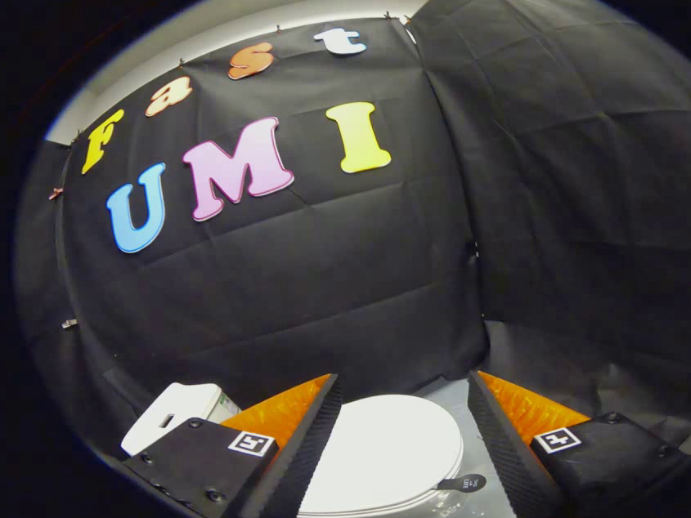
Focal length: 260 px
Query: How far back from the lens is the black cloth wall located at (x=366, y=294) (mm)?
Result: Approx. 918 mm.
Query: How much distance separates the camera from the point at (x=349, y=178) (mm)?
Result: Approx. 851 mm.
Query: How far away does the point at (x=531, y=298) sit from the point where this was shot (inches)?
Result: Approx. 28.1 in.
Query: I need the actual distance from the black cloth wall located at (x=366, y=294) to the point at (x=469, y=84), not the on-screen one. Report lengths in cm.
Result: Approx. 92.7 cm.
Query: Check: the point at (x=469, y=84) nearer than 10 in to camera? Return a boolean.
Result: False
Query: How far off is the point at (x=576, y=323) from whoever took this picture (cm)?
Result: Approx. 53.9 cm.
